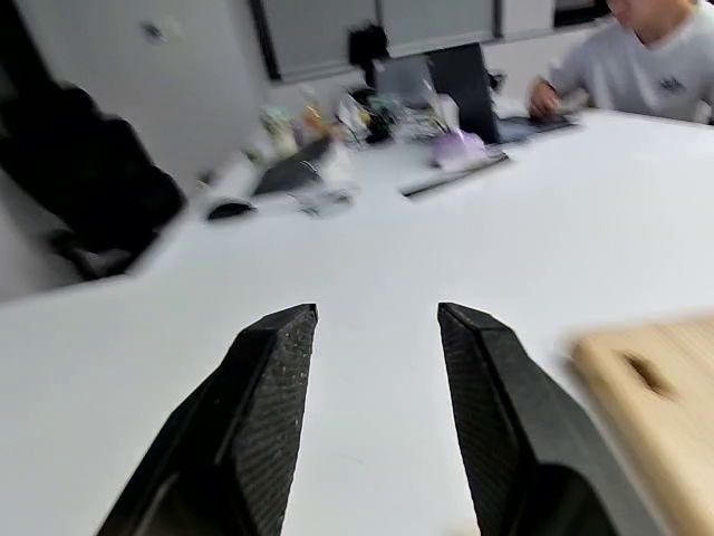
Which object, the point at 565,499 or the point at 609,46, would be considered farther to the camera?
the point at 609,46

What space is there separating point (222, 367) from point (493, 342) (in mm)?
55

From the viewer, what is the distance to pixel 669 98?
883 millimetres

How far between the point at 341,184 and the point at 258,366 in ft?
2.407

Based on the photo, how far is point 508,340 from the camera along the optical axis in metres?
0.071

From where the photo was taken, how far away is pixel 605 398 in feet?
0.749

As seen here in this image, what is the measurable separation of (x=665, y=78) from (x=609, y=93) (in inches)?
5.20

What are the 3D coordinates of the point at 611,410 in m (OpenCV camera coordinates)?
(0.160, 0.079, 0.222)

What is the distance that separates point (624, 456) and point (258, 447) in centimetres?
24.2

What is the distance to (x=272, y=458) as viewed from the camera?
0.066 meters

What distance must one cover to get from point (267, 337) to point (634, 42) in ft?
4.245

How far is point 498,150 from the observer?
0.790 m

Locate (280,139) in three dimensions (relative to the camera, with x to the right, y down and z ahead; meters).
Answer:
(-0.258, -0.447, 1.005)

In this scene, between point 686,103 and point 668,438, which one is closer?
point 668,438

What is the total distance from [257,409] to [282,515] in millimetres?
28

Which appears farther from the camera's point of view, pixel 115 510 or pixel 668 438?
pixel 668 438

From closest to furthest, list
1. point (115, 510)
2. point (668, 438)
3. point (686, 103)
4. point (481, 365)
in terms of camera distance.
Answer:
point (115, 510)
point (481, 365)
point (668, 438)
point (686, 103)

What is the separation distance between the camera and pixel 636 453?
0.199 m

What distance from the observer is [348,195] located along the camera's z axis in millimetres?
690

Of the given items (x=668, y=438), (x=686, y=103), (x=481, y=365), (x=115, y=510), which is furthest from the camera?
(x=686, y=103)

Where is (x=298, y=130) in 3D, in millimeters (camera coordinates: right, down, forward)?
(-209, -483, 1025)

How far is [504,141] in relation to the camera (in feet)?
2.653

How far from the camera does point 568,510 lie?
0.050 metres
